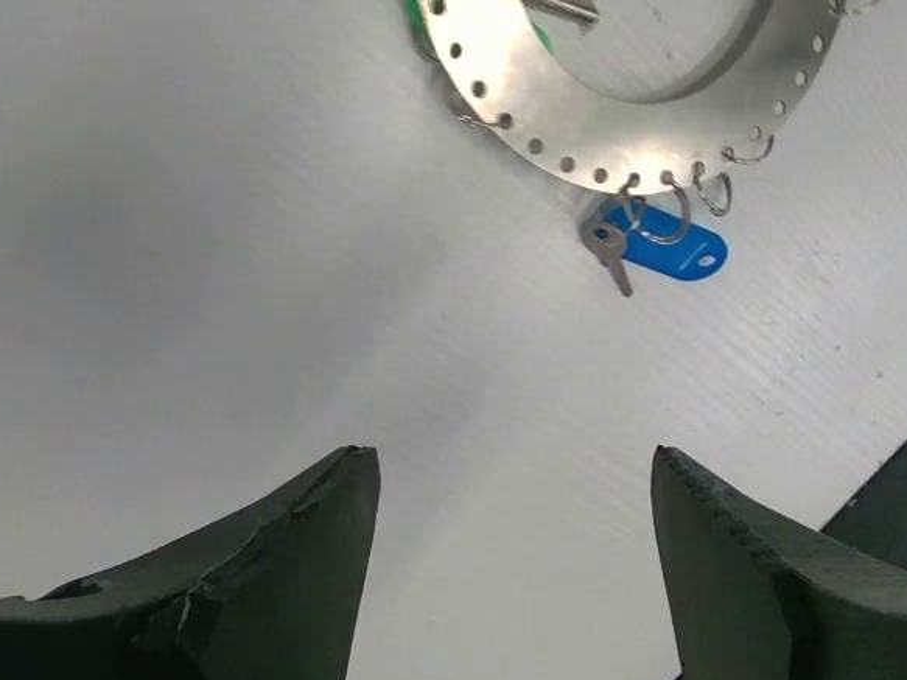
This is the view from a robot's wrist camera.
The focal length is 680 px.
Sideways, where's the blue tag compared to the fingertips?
right: 2.3 inches
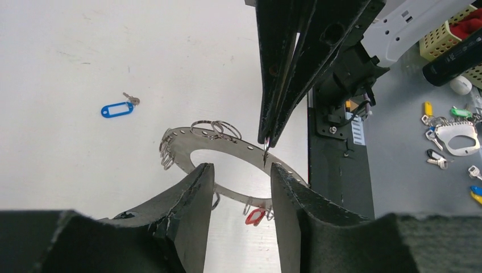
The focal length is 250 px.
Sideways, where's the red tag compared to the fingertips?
right: 0.7 inches
